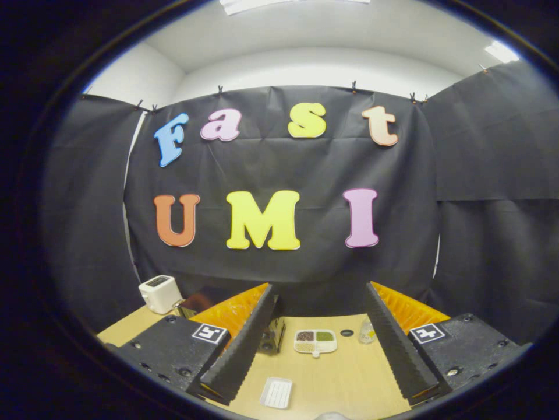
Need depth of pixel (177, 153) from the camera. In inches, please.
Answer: In camera coordinates, pixel (177, 153) has a depth of 36.6 inches.
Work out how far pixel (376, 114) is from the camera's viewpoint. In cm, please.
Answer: Measured from the camera, pixel (376, 114) is 77.7 centimeters away.
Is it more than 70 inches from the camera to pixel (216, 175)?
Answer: nope
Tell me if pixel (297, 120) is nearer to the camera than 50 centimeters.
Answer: nope
